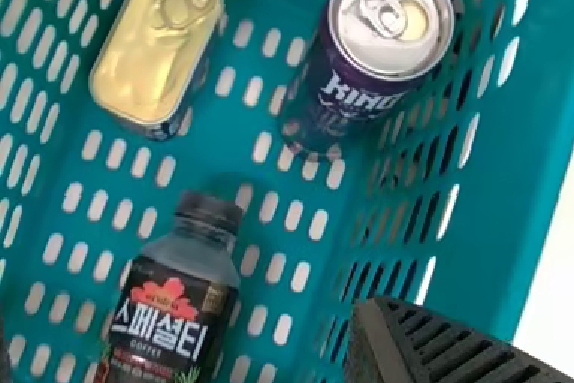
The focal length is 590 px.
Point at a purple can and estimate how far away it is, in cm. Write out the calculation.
Location: (340, 89)
Edges: (318, 32), (419, 83)
Size in the image = sqrt((419 - 318)^2 + (83 - 32)^2) = 113 px
Actual size: about 4.9 cm
Depth = focal length * actual size / size in the image = 590 * 4.9 / 113 = 25.6 cm
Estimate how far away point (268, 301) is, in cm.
39.3
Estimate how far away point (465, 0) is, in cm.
30.0
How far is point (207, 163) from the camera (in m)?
0.399
